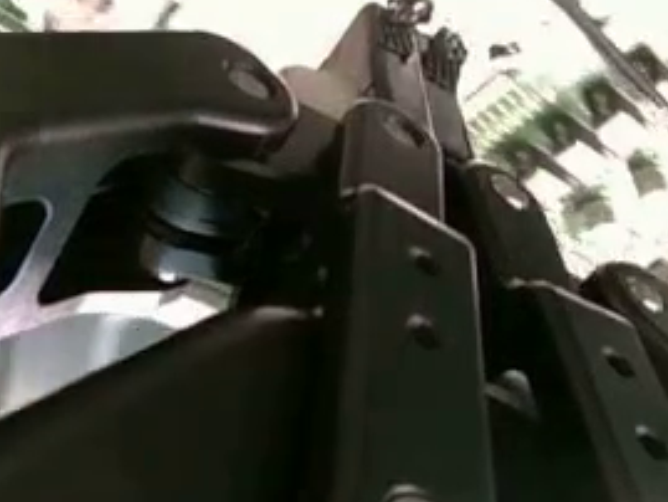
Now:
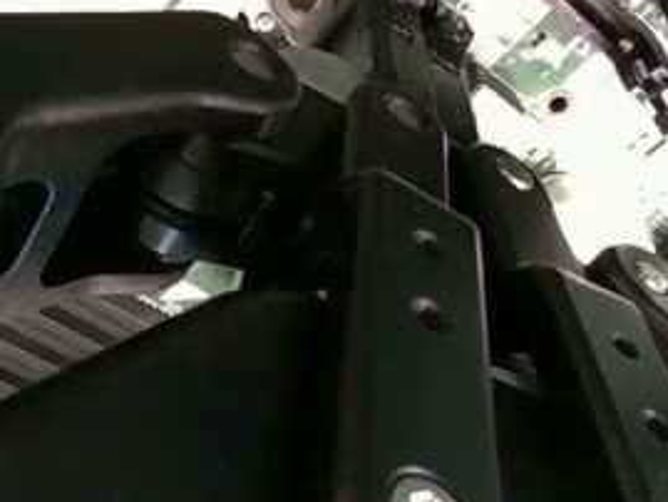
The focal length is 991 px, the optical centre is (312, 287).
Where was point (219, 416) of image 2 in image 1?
on the gripper
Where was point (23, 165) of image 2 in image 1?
on the gripper
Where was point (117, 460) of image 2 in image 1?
on the gripper
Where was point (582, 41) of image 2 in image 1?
out of view
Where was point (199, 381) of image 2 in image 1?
on the gripper
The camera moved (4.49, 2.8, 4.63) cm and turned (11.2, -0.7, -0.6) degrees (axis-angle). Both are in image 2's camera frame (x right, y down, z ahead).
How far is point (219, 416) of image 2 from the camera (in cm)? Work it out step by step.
In image 1: it moves with the camera, so can't triangulate
Depth ≈ 7.9 cm
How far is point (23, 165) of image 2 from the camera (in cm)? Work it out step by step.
In image 1: it moves with the camera, so can't triangulate
Depth ≈ 9.4 cm
